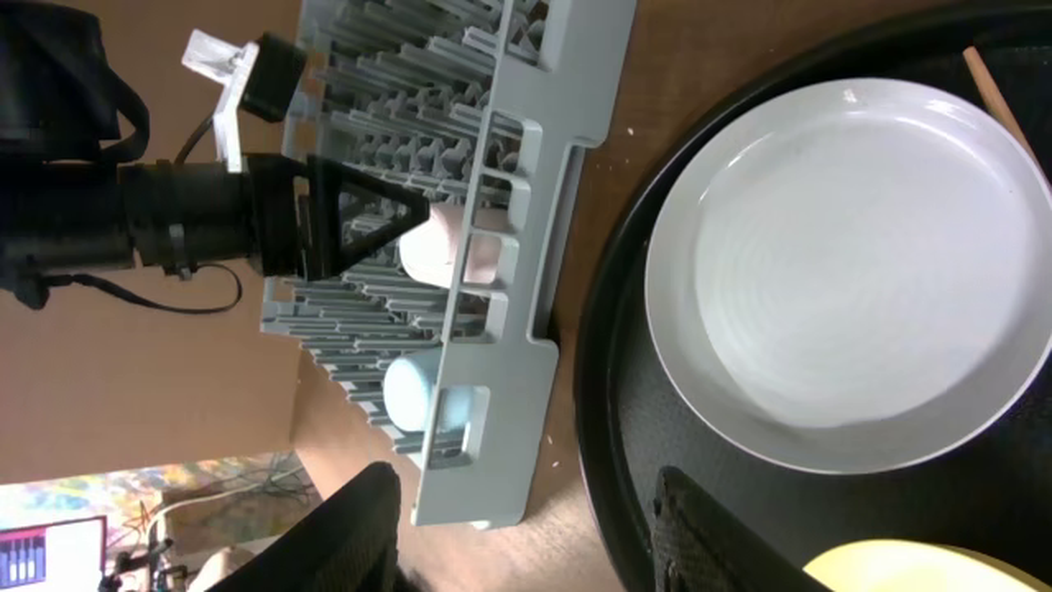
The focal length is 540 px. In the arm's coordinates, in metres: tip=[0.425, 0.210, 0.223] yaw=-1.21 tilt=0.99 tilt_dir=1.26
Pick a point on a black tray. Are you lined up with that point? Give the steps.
Black tray: at (970, 500)
Spot straight below the gripper: (903, 414)
Gap right in the picture ≈ 0.020 m
Gap up in the picture ≈ -0.034 m
Picture right, in the arm's axes = (cos(yaw), sin(yaw)) = (cos(-1.21), sin(-1.21)) = (0.353, -0.936)
Picture up, in the arm's axes = (-sin(yaw), cos(yaw)) = (0.936, 0.353)
Move = gap right × picture right + gap up × picture up = 0.020 × (0.353, -0.936) + (-0.034) × (0.936, 0.353) = (-0.025, -0.031) m
Goal = tip + move = (0.425, 0.210) + (-0.025, -0.031) = (0.400, 0.179) m
Distance to move = √((-0.025)² + (-0.031)²) = 0.040 m
Lined up (within 0.02 m)? 0.040 ≥ 0.02, so no
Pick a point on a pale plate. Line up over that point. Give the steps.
Pale plate: at (848, 257)
Spot straight below the gripper: (903, 414)
Gap right in the picture ≈ -0.018 m
Gap up in the picture ≈ 0.073 m
Picture right, in the arm's axes = (cos(yaw), sin(yaw)) = (cos(-1.21), sin(-1.21)) = (0.353, -0.936)
Picture up, in the arm's axes = (-sin(yaw), cos(yaw)) = (0.936, 0.353)
Move = gap right × picture right + gap up × picture up = -0.018 × (0.353, -0.936) + 0.073 × (0.936, 0.353) = (0.062, 0.043) m
Goal = tip + move = (0.425, 0.210) + (0.062, 0.043) = (0.487, 0.253) m
Distance to move = √(0.062² + 0.043²) = 0.075 m
Lined up to begin with (within 0.02 m)? 0.075 ≥ 0.02, so no
